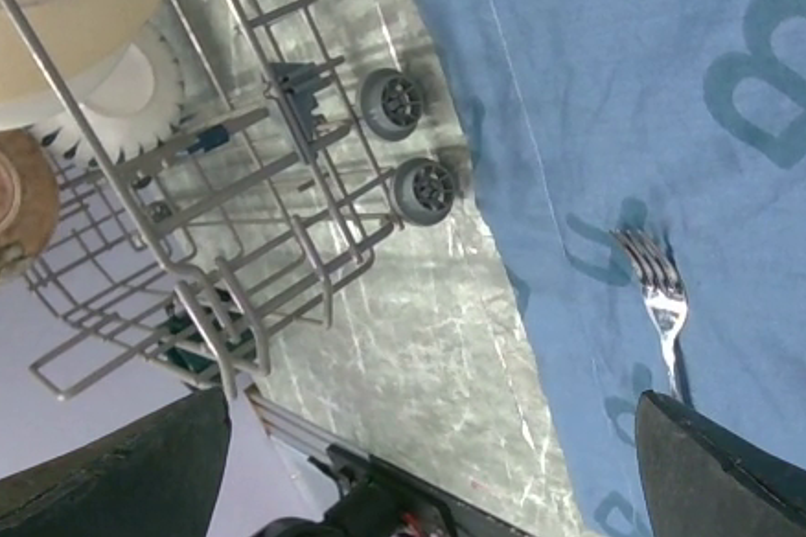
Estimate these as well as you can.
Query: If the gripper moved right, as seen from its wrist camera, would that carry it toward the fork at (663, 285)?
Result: yes
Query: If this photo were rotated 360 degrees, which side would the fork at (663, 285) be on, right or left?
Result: right
